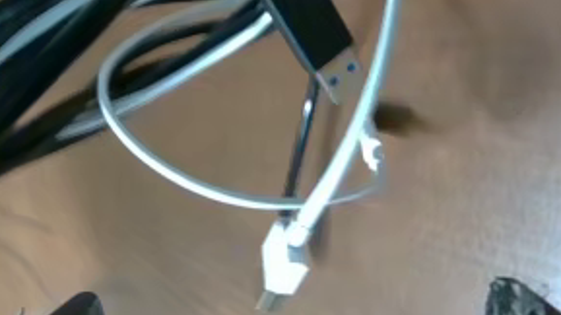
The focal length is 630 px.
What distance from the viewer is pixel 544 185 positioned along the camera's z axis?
188 mm

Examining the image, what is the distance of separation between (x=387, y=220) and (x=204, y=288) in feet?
0.48

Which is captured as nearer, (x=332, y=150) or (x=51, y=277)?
(x=332, y=150)

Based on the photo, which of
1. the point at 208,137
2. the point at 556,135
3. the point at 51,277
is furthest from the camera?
the point at 51,277

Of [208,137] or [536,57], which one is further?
[208,137]

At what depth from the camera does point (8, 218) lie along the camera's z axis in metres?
0.61

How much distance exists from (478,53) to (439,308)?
0.299 feet

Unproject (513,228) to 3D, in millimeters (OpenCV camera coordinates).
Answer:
(73, 22, 199)

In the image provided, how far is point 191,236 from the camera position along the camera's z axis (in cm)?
35.2

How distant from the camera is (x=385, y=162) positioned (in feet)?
0.77

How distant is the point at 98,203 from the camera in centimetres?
44.2

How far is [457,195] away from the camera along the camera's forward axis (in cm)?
21.3

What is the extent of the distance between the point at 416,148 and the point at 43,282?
1.436ft

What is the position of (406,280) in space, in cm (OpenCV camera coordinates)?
(4.7, 4.5, 23.6)

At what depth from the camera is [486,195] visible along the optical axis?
0.670ft

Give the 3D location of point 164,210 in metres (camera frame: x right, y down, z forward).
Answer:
(-0.068, 0.031, 0.371)

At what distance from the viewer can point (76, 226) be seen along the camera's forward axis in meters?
0.48

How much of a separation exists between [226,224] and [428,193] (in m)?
0.13

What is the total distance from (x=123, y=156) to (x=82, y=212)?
90 mm

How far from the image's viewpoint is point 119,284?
1.425 feet

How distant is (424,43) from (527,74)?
1.51 inches

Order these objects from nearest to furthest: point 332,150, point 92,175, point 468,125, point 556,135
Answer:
point 556,135 → point 468,125 → point 332,150 → point 92,175

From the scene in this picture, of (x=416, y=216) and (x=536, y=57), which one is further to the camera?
(x=416, y=216)
